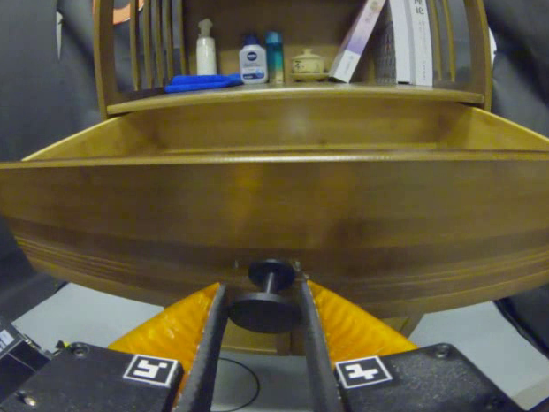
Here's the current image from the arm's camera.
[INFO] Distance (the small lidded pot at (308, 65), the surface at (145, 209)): 51 centimetres
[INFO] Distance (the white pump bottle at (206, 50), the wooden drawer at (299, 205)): 59 centimetres
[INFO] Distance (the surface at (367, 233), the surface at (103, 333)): 81 centimetres
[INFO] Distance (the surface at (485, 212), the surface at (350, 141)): 32 centimetres
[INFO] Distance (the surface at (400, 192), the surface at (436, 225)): 4 centimetres
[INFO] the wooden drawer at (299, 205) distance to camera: 14 centimetres
